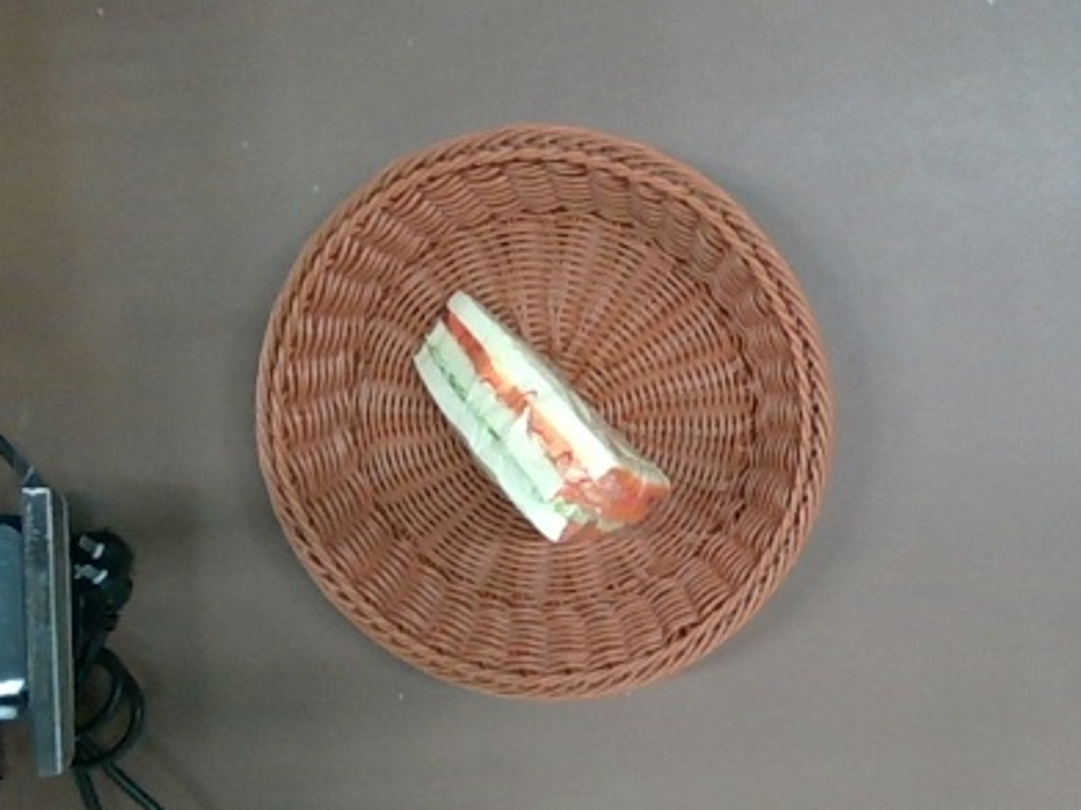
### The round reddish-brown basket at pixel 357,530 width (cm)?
The round reddish-brown basket at pixel 357,530 has a width of 29.5cm.

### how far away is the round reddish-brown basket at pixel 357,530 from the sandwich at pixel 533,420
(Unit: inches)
Between the sandwich at pixel 533,420 and the round reddish-brown basket at pixel 357,530, the distance is 5.3in.

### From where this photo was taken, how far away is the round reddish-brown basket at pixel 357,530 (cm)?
From the viewpoint of this photo, the round reddish-brown basket at pixel 357,530 is 58.0cm away.

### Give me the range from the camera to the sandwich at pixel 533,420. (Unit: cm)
The sandwich at pixel 533,420 appears at a camera distance of 51.7cm.

